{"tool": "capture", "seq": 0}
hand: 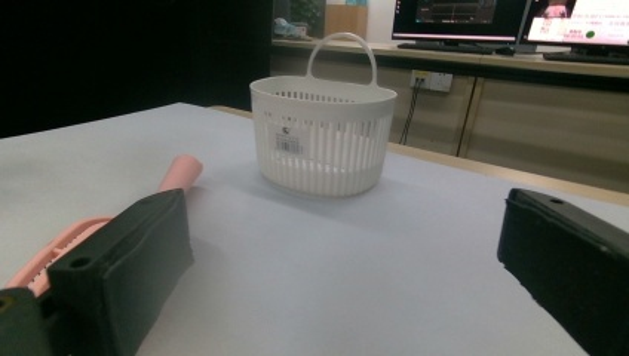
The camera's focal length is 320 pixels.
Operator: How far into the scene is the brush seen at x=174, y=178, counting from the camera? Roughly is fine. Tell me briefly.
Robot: Looks like 297 millimeters.
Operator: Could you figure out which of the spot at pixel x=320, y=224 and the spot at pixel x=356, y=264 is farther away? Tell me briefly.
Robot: the spot at pixel x=320, y=224
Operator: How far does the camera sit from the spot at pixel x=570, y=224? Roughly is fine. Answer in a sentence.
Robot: I'd say 69 millimeters.
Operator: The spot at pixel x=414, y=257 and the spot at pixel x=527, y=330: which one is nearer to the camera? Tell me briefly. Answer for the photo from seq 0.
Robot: The spot at pixel x=527, y=330.
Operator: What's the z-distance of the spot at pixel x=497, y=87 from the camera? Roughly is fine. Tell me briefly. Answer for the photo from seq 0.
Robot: About 1287 millimeters from the camera.
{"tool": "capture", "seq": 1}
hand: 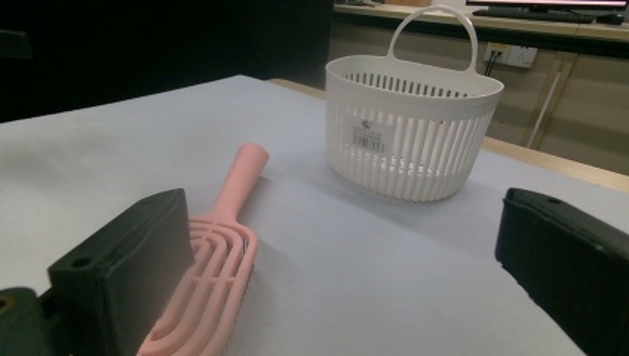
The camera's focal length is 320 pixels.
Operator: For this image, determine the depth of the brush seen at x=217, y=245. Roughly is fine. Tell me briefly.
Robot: Maybe 197 millimeters.
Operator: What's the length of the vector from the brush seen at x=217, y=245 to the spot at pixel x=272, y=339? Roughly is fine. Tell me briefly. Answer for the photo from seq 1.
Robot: Estimated: 63 millimeters.
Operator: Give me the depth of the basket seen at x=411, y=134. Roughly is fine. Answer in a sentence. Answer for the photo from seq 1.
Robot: The depth is 255 millimeters.
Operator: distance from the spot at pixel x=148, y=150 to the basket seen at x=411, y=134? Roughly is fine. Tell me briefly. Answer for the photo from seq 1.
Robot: About 290 millimeters.
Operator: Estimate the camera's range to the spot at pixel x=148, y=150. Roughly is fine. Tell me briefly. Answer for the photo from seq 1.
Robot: Depth: 369 millimeters.
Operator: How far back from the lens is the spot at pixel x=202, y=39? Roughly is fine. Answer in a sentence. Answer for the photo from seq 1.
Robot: I'd say 1260 millimeters.
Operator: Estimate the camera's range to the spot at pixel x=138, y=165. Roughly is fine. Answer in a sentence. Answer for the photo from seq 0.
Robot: I'd say 392 millimeters.
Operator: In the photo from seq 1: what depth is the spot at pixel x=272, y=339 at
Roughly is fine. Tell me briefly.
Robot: 180 millimeters or so.
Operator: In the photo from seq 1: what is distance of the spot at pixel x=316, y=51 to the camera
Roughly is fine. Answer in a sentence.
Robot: I'd say 1415 millimeters.
